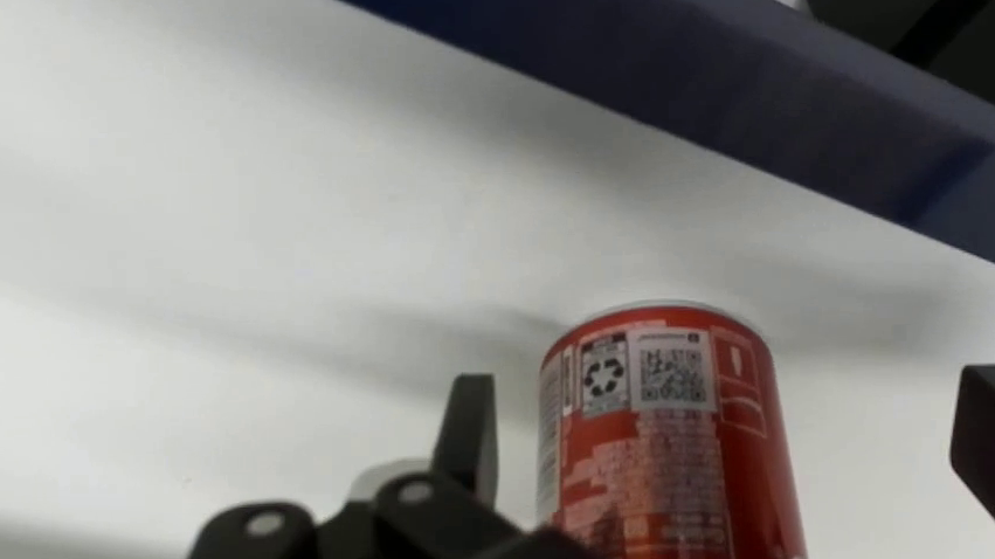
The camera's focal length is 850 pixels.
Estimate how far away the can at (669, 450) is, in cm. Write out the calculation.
Physical size: about 5.6 cm
Edges: (538, 467), (784, 437)
Size in pixels = sqrt((784 - 538)^2 + (467 - 437)^2) = 248 px
Depth = focal length * physical size / size in pixels = 850 * 5.6 / 248 = 19.2 cm
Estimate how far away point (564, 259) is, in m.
0.188
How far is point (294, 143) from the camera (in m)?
0.168
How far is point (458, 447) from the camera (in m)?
0.130
